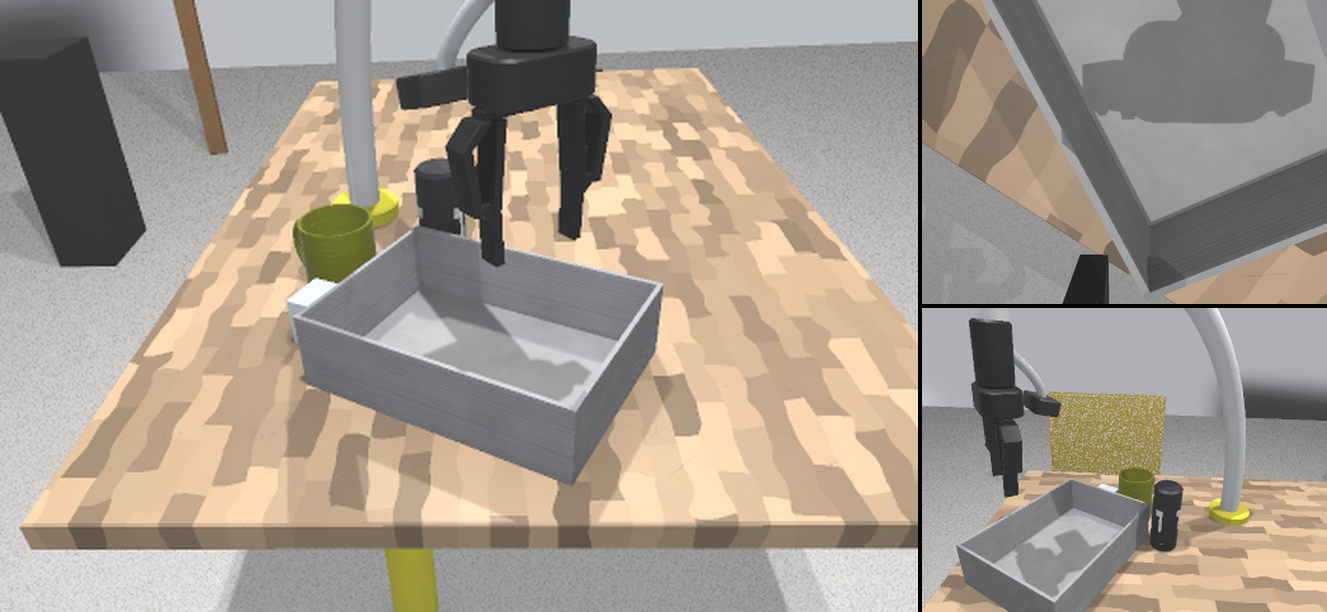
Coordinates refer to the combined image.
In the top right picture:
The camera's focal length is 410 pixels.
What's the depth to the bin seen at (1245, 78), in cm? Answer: 26.2
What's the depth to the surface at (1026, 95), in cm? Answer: 27.5
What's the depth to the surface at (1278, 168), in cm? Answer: 27.9
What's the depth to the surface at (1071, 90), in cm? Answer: 25.1
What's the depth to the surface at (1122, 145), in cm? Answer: 28.0
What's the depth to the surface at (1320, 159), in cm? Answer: 27.0
